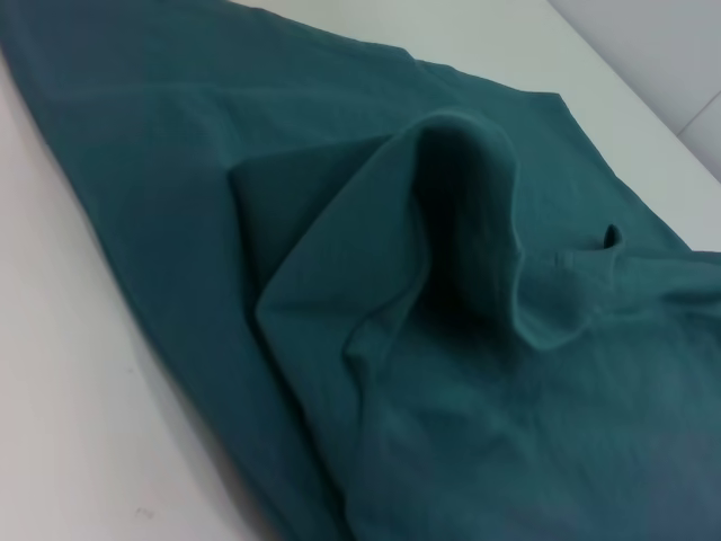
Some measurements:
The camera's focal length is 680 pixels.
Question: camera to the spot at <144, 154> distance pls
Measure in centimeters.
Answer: Approximately 28.7 centimeters.

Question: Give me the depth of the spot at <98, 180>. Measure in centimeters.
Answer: Approximately 26.0 centimeters.

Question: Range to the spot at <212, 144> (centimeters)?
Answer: Approximately 32.1 centimeters.

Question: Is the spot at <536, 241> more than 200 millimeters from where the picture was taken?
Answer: Yes.

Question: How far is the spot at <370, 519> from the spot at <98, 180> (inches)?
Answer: Approximately 6.2 inches.

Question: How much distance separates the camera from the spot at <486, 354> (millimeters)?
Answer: Approximately 309 millimeters.

